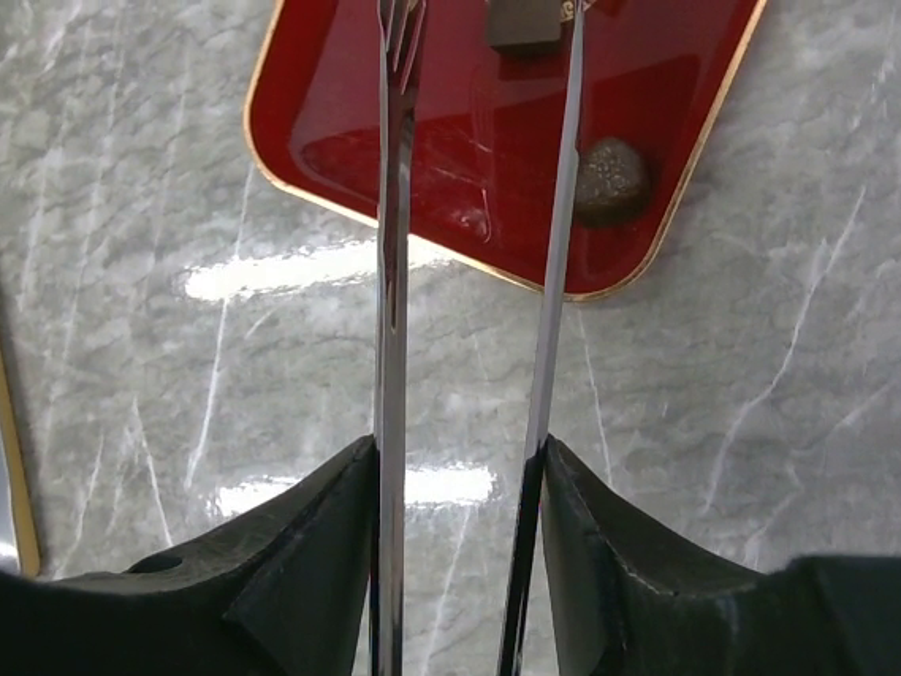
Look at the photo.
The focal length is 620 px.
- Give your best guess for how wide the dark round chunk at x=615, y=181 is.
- 2.6 cm
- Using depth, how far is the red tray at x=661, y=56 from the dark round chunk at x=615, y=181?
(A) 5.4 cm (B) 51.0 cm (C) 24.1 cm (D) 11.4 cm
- A
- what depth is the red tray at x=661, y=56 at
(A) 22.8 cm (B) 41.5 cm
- A
